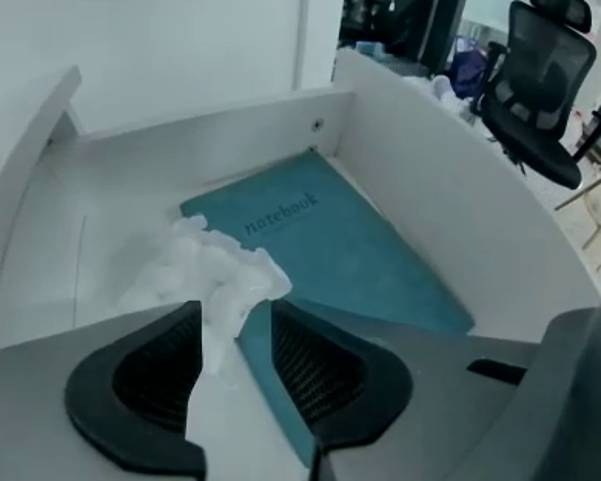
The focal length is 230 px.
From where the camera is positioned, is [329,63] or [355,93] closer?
[355,93]

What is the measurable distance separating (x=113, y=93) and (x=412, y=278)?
0.58 meters

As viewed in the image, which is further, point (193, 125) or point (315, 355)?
point (193, 125)

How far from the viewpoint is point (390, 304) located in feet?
0.61

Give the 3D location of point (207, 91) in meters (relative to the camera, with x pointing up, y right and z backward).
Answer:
(0.333, -0.195, -0.422)

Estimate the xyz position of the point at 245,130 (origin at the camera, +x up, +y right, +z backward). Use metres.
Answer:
(0.093, -0.043, -0.179)

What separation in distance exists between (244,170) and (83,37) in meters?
0.42

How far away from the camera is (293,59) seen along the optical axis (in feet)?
1.50

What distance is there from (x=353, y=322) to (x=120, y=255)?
0.18 m

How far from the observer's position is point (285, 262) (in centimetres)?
18.3

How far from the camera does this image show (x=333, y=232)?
202mm

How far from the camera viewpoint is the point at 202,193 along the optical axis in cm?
20.0

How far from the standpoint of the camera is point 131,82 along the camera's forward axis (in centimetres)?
31.4

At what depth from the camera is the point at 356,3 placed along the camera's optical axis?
105.6 centimetres

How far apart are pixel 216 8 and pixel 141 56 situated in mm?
179

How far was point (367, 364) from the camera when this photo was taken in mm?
63

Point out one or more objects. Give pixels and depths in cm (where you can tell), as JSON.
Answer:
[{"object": "open desk drawer", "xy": [410, 158], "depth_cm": 19.1}, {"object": "teal notebook", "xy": [335, 244], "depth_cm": 19.8}, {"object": "crumpled white paper", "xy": [204, 267]}]

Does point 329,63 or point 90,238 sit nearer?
point 90,238
